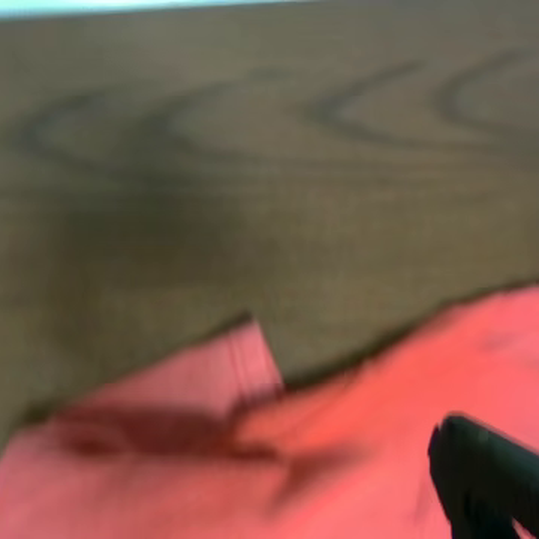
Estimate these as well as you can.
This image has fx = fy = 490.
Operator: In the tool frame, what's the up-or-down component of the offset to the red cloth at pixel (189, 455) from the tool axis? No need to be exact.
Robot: About 125 millimetres down.
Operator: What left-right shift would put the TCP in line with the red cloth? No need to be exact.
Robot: 7 millimetres to the left, more or less.
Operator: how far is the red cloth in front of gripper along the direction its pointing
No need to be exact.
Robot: Looks like 113 millimetres.
